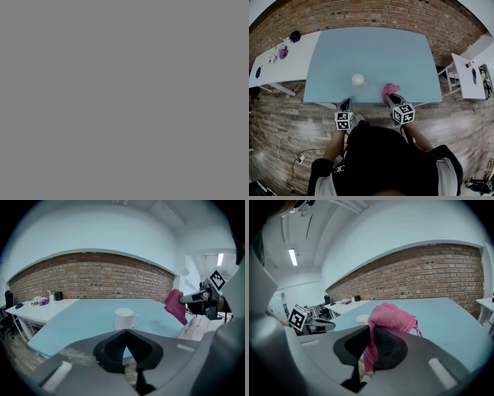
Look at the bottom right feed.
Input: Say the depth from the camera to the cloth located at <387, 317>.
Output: The distance from the camera to the cloth located at <387, 317> is 9.2 cm.
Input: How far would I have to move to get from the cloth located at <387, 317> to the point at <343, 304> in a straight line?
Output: The point at <343, 304> lies at a distance from the cloth located at <387, 317> of about 123.9 cm.
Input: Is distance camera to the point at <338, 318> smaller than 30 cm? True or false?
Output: false
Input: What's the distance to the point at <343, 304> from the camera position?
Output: The range from the camera to the point at <343, 304> is 114.4 cm.
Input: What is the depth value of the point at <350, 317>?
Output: Measured from the camera, the point at <350, 317> is 49.4 cm away.
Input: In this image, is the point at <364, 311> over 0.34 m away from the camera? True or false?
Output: true
